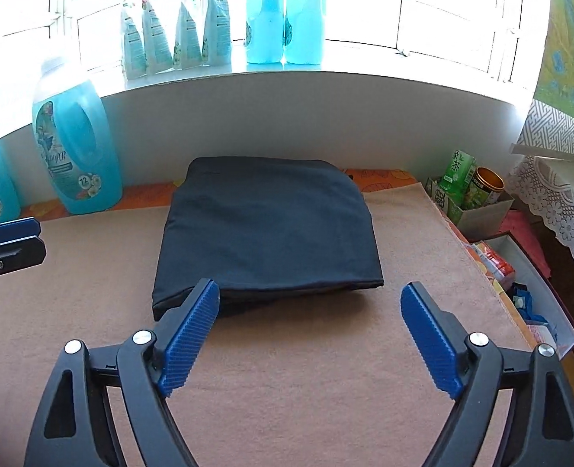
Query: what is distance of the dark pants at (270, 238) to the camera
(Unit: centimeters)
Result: about 28.5 cm
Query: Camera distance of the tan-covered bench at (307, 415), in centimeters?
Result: about 18.4 cm
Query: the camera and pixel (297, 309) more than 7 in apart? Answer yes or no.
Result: yes
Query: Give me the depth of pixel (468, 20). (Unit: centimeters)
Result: about 79.9 cm
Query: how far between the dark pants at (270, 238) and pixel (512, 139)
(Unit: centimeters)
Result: about 60.1 cm
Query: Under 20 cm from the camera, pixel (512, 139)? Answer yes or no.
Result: no
